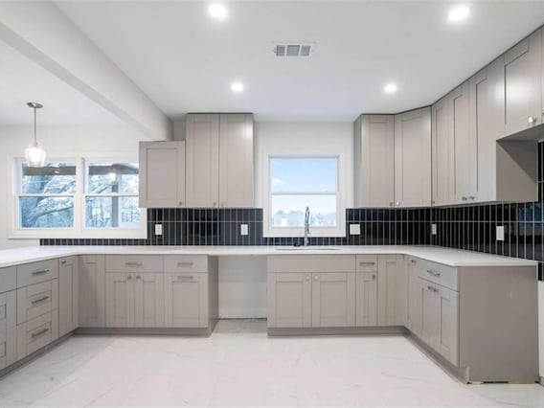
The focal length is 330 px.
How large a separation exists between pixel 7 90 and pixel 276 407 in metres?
3.54

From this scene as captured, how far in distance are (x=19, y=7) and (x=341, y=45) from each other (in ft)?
5.99

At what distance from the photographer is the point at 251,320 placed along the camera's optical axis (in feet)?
12.7

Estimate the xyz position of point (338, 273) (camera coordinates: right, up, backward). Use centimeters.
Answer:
(68, -71, -334)

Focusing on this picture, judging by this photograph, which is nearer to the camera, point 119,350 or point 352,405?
point 352,405

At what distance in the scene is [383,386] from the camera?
2.34 metres

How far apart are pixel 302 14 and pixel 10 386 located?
321cm

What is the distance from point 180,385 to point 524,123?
2.98 metres

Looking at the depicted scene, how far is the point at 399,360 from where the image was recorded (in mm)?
2757

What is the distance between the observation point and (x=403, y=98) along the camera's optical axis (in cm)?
324

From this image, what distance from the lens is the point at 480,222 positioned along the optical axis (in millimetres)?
3078

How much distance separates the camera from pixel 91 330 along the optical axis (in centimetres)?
337

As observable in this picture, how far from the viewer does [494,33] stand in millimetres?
2087

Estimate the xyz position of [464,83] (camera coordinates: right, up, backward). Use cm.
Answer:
(167, 105, -283)

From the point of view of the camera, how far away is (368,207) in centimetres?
376

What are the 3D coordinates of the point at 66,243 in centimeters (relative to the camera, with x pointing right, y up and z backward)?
(-256, -50, -409)

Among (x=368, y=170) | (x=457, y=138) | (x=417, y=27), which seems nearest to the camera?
(x=417, y=27)

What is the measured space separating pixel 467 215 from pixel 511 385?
153cm

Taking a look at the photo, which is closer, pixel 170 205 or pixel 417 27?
pixel 417 27

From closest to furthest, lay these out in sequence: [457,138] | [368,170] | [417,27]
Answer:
[417,27], [457,138], [368,170]

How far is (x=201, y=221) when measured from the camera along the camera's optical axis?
13.1ft

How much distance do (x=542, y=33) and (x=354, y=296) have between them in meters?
2.53
